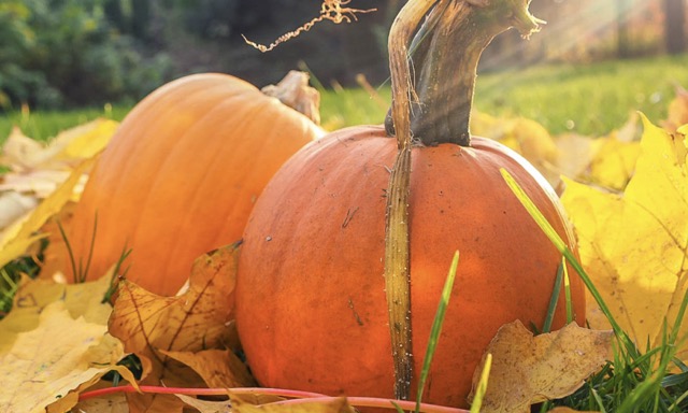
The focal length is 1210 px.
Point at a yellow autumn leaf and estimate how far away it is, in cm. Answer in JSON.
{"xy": [640, 238], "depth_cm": 68.5}
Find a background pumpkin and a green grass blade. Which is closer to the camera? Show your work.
Background pumpkin: at (182, 176), depth ~ 85.9 cm
Green grass blade: at (567, 256), depth ~ 60.2 cm
Depths: 60.2 < 85.9
Answer: green grass blade
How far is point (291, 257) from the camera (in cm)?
68.0
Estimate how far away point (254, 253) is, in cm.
70.9
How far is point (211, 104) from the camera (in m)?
0.894
